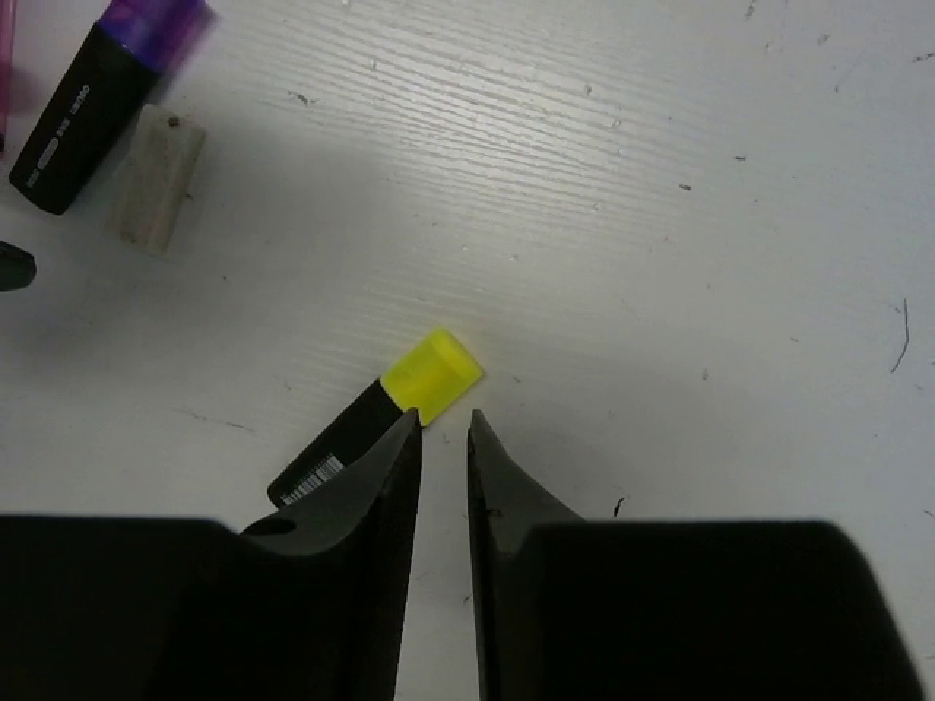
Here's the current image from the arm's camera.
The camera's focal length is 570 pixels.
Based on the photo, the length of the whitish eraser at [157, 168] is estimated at 5 centimeters.
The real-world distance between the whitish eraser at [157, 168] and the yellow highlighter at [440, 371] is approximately 13 centimeters.
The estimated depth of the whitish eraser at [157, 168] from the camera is 22 centimeters.
